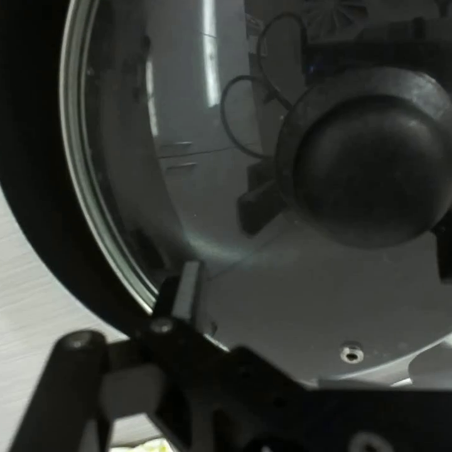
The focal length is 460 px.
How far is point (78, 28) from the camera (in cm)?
17.9
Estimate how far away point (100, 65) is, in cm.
19.9
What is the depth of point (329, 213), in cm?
13.4
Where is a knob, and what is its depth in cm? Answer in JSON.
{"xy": [375, 169], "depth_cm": 12.7}
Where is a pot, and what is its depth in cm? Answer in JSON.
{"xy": [24, 157], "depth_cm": 18.5}
